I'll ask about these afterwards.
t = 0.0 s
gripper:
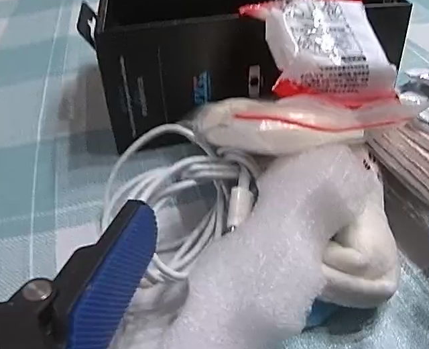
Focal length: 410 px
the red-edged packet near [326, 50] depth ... 6.4 inches
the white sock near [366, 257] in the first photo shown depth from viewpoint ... 5.4 inches
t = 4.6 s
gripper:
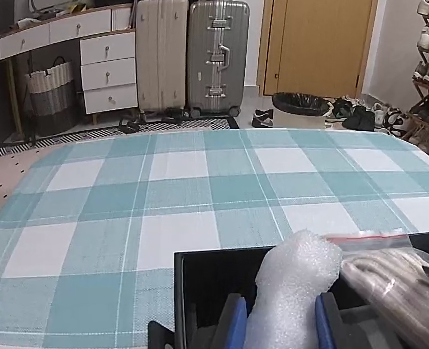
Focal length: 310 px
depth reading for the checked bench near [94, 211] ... 12.6 inches
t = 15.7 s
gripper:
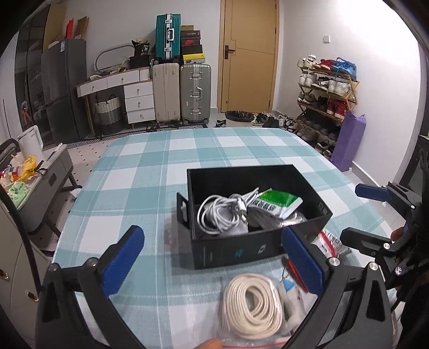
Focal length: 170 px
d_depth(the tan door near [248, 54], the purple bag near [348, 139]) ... 33.1 inches
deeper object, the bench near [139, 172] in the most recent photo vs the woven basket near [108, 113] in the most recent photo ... the woven basket
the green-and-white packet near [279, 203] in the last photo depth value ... 8.4 inches
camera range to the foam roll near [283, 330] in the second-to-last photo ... 3.9 inches
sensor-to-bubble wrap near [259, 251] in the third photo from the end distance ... 5.0 inches
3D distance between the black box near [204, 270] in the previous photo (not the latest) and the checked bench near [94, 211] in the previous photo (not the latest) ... 8.0 inches
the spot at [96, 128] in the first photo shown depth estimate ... 9.7 inches
